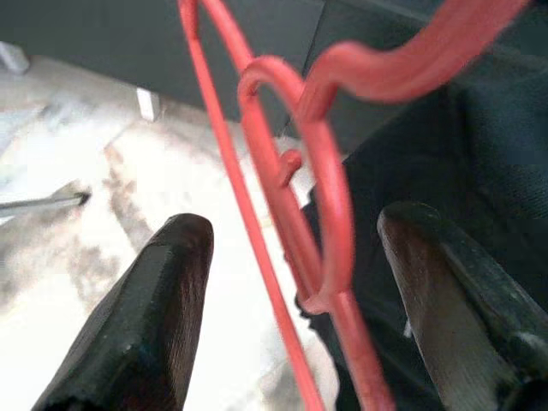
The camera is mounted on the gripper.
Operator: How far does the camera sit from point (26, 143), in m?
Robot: 0.875
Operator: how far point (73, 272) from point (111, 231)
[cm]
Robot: 12.0
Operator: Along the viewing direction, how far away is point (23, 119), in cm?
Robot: 90.1
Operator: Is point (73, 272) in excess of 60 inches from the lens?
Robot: No
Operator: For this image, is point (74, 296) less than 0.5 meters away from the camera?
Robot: No
